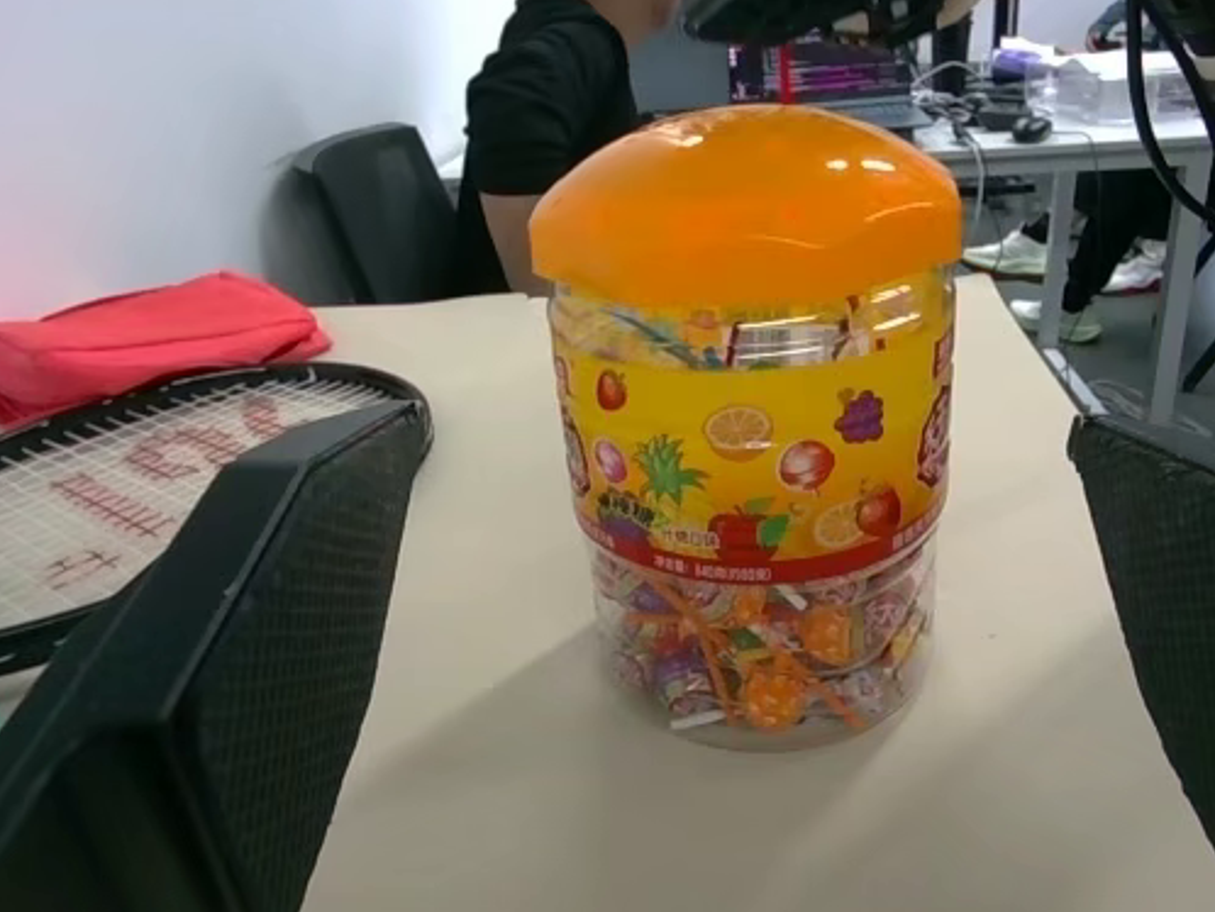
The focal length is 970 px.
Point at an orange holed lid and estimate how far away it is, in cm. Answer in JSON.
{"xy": [723, 206], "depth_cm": 26.4}
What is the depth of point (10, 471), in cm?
56.5
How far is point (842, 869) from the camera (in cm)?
28.8
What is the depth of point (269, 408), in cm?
62.7
